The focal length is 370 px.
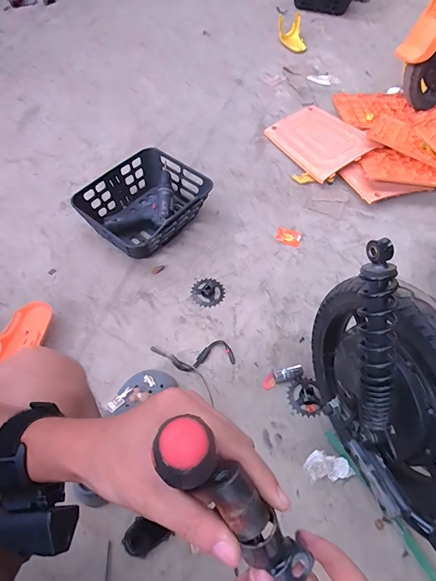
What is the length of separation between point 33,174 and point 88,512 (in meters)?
0.997

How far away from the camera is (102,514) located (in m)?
0.690

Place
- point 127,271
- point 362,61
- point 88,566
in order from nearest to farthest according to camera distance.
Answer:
point 88,566 < point 127,271 < point 362,61

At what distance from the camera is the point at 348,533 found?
2.348ft

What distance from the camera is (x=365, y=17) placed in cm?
215.6

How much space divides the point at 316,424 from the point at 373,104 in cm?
134.7

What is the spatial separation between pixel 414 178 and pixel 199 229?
2.329ft

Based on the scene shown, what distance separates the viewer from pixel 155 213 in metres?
1.049

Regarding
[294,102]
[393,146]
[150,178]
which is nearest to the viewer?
[150,178]

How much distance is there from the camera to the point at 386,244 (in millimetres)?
434

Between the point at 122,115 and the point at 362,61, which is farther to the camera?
the point at 362,61

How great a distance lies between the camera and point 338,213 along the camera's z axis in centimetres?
118.1

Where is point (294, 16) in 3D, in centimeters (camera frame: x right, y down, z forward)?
(40.7, -146.0, 197.9)

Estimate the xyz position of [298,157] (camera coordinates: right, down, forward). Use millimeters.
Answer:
(281, -468, 1307)

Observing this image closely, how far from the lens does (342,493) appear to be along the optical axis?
739 millimetres

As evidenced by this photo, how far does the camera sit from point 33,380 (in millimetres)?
344

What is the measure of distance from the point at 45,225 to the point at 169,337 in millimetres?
529

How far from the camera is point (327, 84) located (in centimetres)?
162.5

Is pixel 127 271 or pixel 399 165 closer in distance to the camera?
pixel 127 271

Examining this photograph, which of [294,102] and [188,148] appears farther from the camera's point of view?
[294,102]

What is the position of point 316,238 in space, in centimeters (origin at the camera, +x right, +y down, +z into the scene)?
(29.5, -15.7, 111.8)

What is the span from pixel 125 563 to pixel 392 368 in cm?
57.5

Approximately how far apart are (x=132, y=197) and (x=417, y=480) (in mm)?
974
